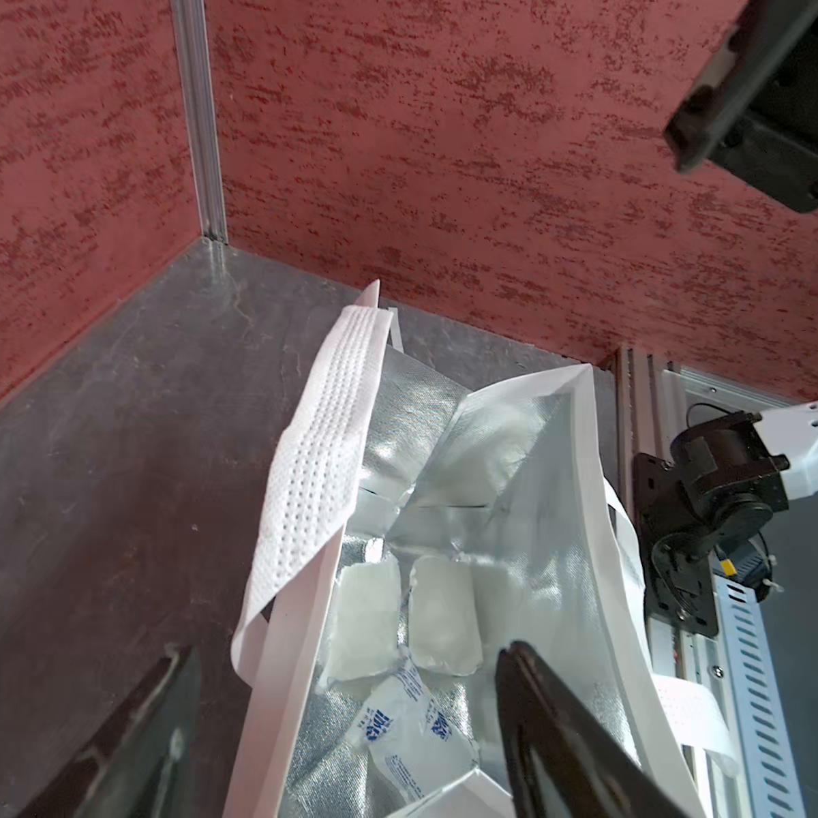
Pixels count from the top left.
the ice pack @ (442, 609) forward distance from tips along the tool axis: 22 centimeters
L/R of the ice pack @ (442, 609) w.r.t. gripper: right
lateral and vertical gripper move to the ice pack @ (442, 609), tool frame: 8 centimeters right, 24 centimeters down
